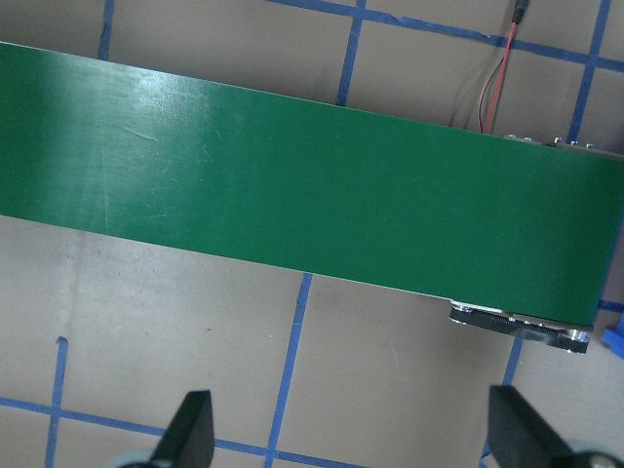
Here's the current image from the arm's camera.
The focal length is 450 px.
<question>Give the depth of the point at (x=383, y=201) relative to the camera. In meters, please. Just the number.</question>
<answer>0.395</answer>
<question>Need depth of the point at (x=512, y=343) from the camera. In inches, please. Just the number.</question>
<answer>19.2</answer>
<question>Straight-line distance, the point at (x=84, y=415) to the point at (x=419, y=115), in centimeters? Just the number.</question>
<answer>48.7</answer>
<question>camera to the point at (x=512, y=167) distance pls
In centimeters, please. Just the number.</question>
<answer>38.9</answer>
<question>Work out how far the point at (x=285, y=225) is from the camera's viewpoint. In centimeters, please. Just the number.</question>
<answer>40.0</answer>
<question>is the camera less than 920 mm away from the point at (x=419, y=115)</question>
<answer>yes</answer>
